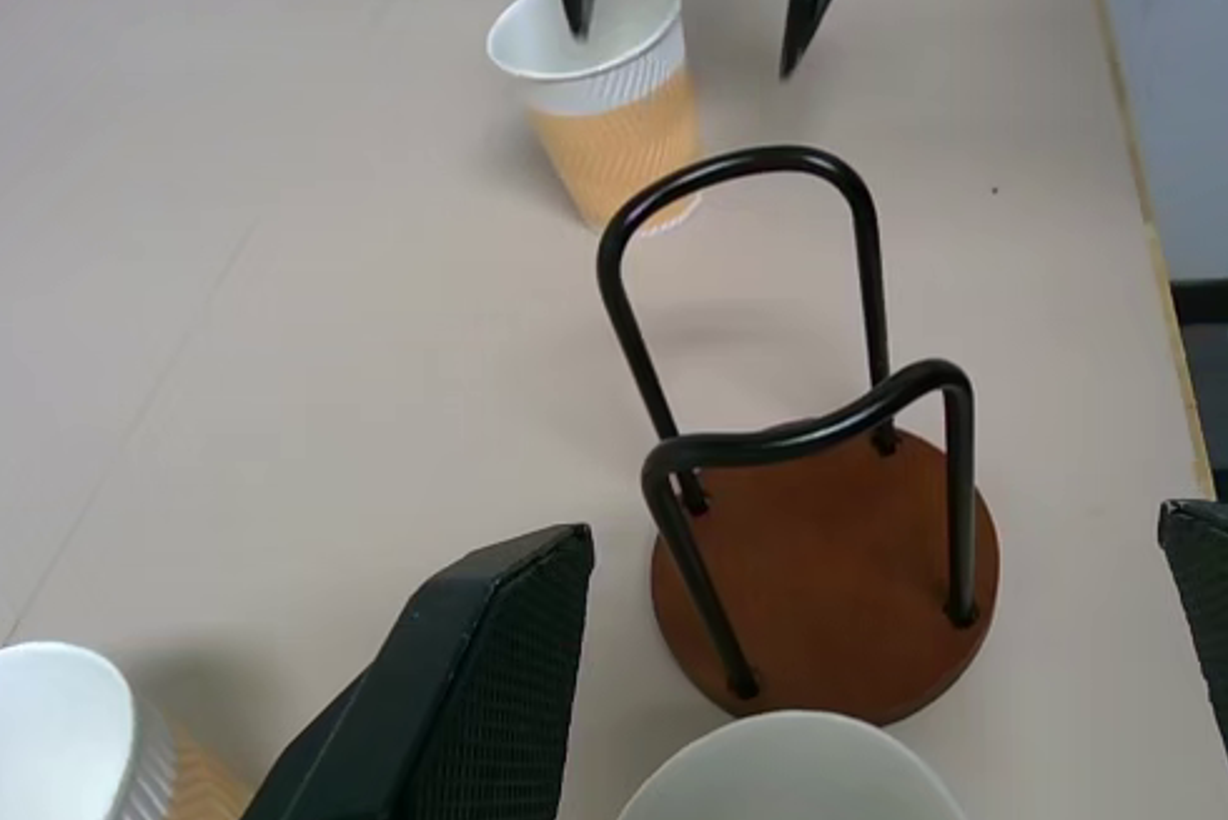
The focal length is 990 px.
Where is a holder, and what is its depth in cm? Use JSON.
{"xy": [868, 633], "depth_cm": 27.5}
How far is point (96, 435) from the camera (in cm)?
37.3
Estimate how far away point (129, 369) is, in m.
0.391
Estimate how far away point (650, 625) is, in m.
0.293
